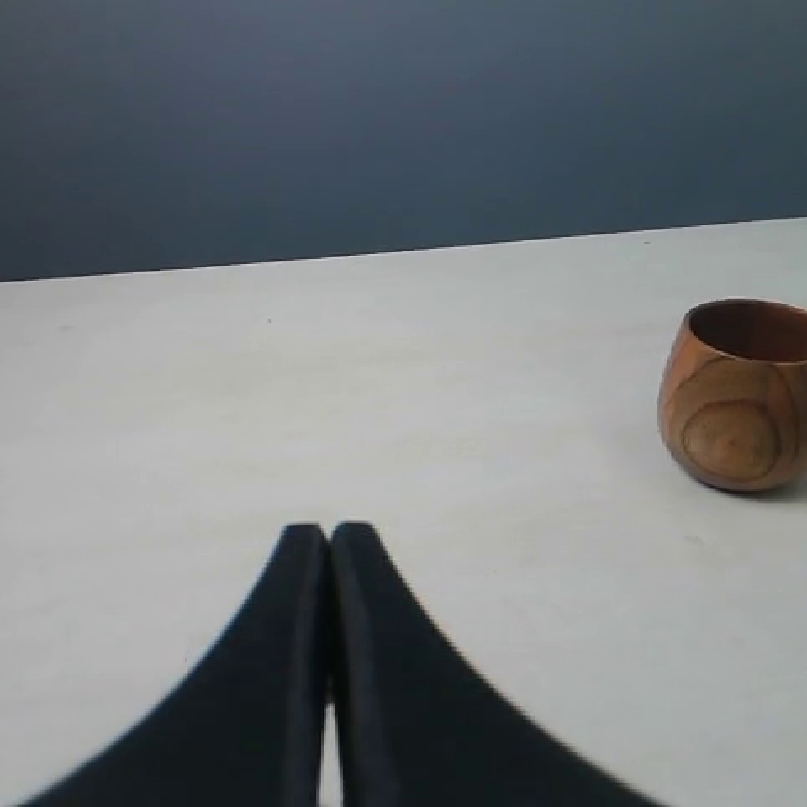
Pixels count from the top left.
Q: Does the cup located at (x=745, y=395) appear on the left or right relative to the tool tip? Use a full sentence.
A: The cup located at (x=745, y=395) is positioned to the gripper's right.
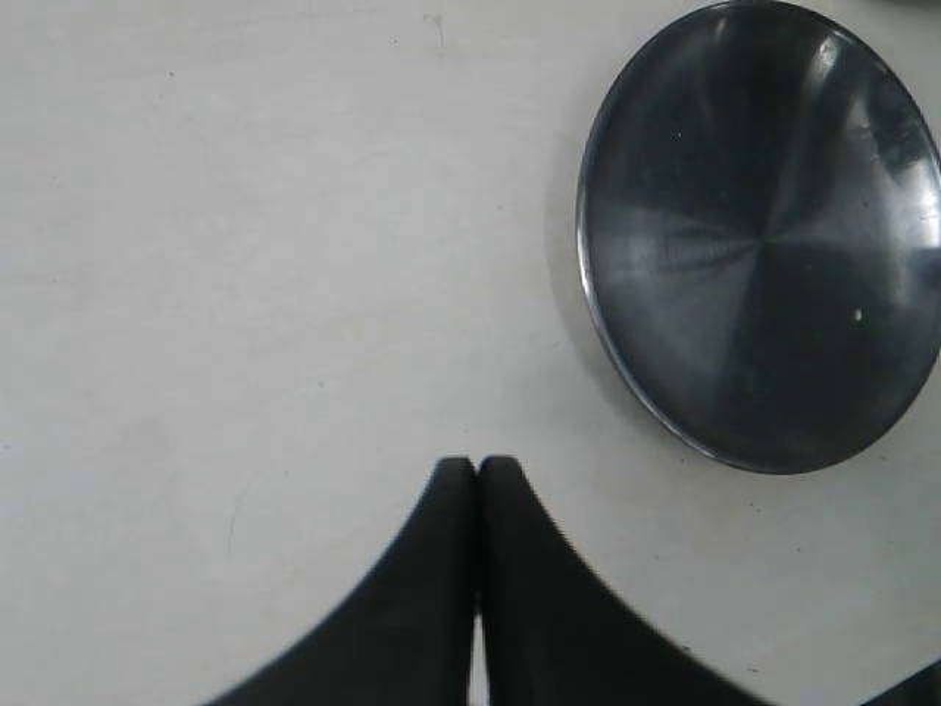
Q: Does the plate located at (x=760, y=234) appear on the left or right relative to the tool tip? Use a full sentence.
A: The plate located at (x=760, y=234) is positioned to the gripper's right.
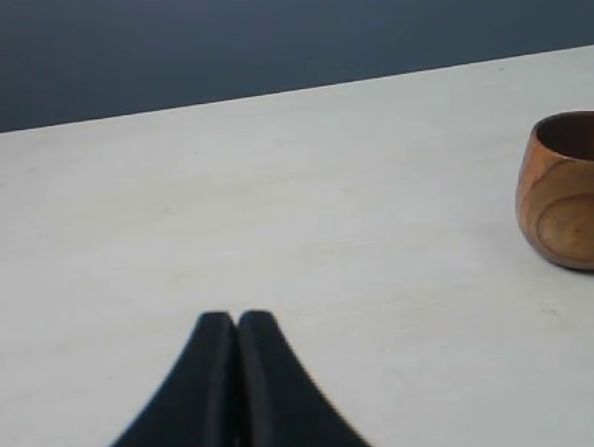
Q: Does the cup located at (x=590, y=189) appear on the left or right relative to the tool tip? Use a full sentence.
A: The cup located at (x=590, y=189) is positioned to the gripper's right.
